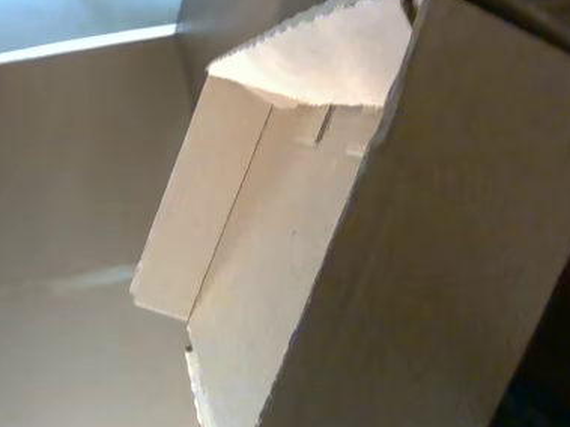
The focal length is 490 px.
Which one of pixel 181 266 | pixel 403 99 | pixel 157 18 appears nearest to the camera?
pixel 403 99

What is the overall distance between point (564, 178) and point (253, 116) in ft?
0.63

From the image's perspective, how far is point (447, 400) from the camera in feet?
0.25

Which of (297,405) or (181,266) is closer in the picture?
(297,405)

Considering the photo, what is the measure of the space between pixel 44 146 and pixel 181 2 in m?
0.36

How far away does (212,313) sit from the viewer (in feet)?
0.76

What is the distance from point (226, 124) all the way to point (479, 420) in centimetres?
19.6

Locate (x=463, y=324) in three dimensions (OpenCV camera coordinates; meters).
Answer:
(0.025, 0.015, 0.074)

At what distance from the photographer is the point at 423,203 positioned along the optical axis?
0.224 ft

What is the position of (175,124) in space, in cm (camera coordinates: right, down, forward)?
(-20.8, -16.9, 89.5)

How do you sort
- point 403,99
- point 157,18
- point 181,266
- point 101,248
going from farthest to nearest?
point 101,248 → point 157,18 → point 181,266 → point 403,99

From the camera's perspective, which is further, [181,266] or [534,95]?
[181,266]

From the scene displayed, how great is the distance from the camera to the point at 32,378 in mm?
869

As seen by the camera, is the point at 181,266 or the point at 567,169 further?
the point at 181,266

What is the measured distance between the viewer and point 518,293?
0.07m

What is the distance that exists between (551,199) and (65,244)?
0.91 meters

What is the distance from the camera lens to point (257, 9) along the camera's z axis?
0.36m

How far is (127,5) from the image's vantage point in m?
0.71

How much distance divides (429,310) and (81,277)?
2.968ft

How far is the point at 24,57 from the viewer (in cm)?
80.6

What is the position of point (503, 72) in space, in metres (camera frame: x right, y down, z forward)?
(0.027, -0.018, 0.065)

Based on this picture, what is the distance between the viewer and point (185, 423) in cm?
96.6

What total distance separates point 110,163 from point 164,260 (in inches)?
26.32
